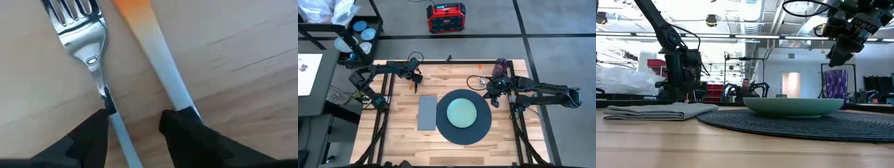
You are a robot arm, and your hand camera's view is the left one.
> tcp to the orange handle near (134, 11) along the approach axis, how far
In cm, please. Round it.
1 cm
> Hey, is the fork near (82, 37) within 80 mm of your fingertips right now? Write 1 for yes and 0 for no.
1
